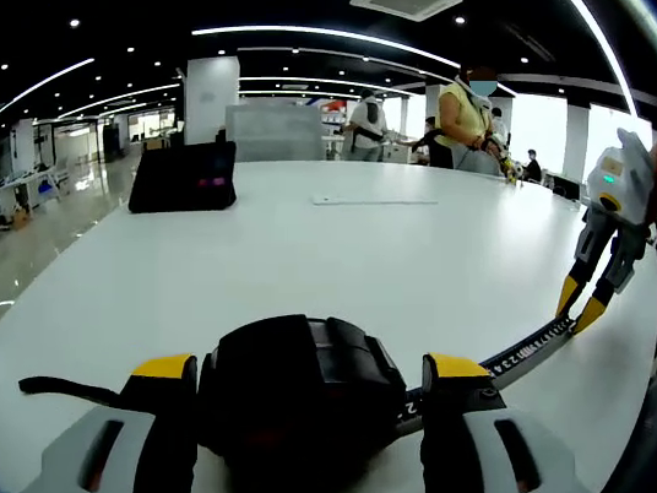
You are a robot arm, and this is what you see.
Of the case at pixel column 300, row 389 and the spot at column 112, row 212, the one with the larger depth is the spot at column 112, row 212.
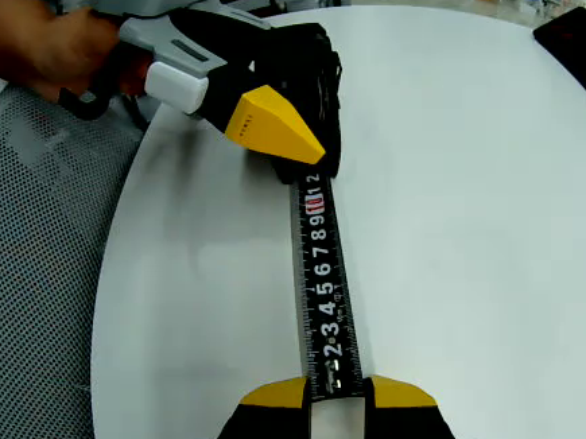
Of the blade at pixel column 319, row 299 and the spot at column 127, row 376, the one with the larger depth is the spot at column 127, row 376.
